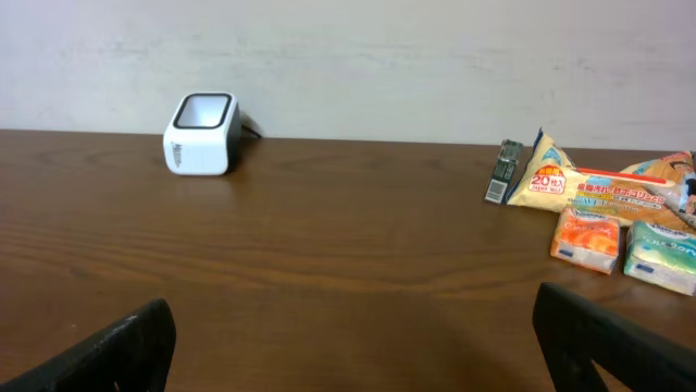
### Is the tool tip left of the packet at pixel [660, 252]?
yes

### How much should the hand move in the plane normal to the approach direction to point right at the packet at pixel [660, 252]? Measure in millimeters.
right by 295 mm; down by 114 mm

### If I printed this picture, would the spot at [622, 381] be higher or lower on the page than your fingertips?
lower

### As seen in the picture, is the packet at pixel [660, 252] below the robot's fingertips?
no

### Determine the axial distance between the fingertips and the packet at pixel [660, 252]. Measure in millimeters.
206 mm

